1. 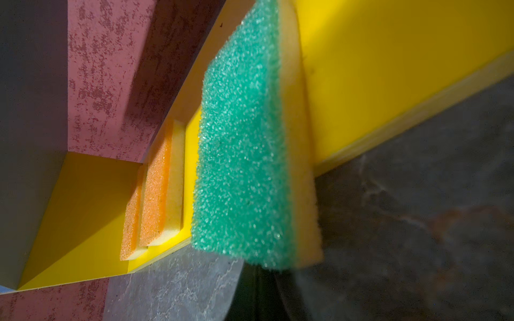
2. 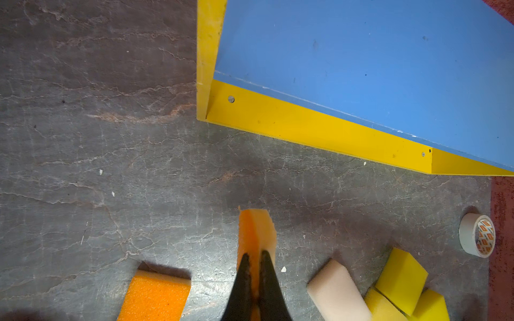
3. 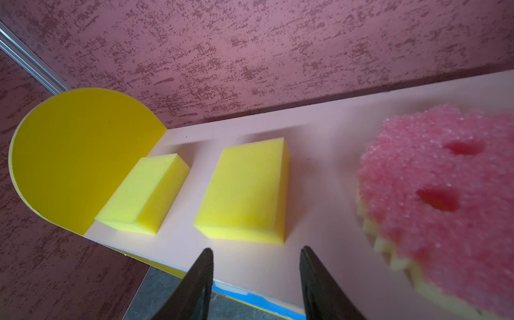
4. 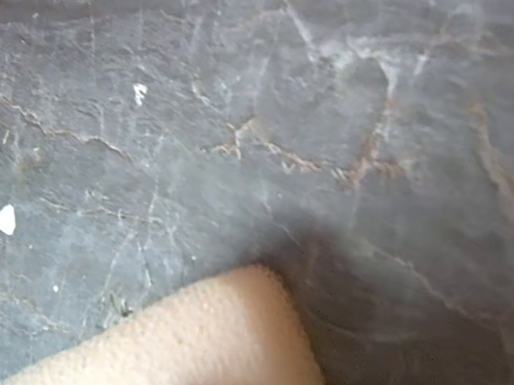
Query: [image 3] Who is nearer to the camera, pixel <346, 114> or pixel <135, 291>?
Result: Pixel <346, 114>.
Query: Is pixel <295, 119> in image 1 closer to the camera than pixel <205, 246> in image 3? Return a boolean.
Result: True
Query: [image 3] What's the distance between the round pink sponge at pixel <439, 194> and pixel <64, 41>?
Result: 65.0 cm.
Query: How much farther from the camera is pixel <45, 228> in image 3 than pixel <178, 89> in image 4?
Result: 36.0 cm.
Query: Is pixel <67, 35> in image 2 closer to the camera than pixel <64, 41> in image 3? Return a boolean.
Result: True
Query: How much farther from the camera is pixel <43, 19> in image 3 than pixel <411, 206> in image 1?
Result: 31.4 cm.
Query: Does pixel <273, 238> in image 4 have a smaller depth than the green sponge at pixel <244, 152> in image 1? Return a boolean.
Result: False
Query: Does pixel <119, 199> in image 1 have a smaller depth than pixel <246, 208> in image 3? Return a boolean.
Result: False
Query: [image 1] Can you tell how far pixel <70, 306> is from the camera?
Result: 50.6 cm.
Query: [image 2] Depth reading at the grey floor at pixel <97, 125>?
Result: 22.5 cm.
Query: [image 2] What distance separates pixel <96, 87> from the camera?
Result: 22.6 cm.
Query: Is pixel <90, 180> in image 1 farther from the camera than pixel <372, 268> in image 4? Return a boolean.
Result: True
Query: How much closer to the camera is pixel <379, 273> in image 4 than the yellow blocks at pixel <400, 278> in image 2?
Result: 22.7 cm.
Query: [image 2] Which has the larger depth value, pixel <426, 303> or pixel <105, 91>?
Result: Pixel <426, 303>.
